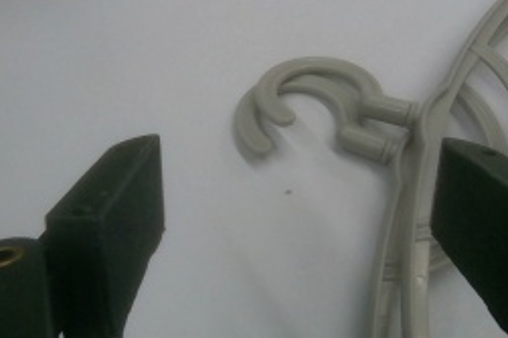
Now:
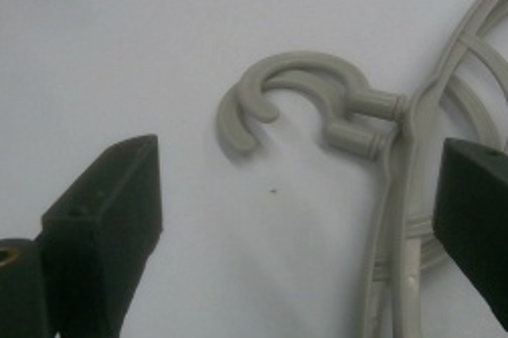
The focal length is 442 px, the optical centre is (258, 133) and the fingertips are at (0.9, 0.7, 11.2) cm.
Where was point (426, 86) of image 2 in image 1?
[437, 93]
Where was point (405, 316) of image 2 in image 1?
[413, 315]
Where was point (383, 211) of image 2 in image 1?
[394, 214]
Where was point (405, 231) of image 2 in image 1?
[415, 234]
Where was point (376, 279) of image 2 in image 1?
[386, 279]
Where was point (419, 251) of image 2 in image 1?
[428, 253]
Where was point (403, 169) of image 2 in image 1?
[414, 173]
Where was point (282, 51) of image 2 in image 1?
[298, 56]
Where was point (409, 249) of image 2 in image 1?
[419, 251]
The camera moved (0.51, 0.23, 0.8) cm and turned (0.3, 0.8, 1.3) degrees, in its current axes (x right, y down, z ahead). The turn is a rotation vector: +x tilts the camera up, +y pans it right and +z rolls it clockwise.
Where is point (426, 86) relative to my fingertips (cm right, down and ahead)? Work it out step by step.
Same point in image 1: (437, 93)
Lens distortion: small
With the camera's turn undone = (437, 93) rotated by (-0.3, -0.8, -1.3) degrees = (429, 92)
Disparity in y = 92 - 86 = 6 px, too small to triangulate
Depth by eye ~ 20.5 cm
Right of the camera = (x - centre x) * depth / focal length = (426 - 258) * 20.5 / 442 = 7.8 cm
Down from the camera = (y - centre y) * depth / focal length = (86 - 133) * 20.5 / 442 = -2.2 cm
Offset = (right, down, depth) - fingertips = (7.8, -2.2, 20.5) - (0.9, 0.7, 11.2) = (6.9, -2.9, 9.3) cm
Would closing now pinch that exact spot? no
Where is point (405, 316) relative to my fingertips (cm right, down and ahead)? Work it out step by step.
Same point in image 1: (413, 315)
Lens distortion: small
With the camera's turn undone = (413, 315) rotated by (-0.3, -0.8, -1.3) degrees = (411, 313)
Disparity in x = 411 - 405 = 6 px, too small to triangulate
Depth by eye ~ 15.4 cm
Right of the camera = (x - centre x) * depth / focal length = (405 - 258) * 15.4 / 442 = 5.1 cm
Down from the camera = (y - centre y) * depth / focal length = (316 - 133) * 15.4 / 442 = 6.4 cm
Offset = (right, down, depth) - fingertips = (5.1, 6.4, 15.4) - (0.9, 0.7, 11.2) = (4.2, 5.7, 4.2) cm
Would closing now pinch that exact spot? no
